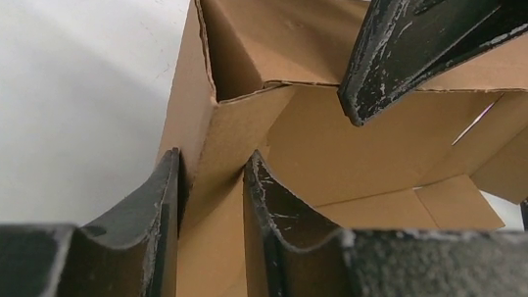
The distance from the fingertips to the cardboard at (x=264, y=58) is five centimetres.
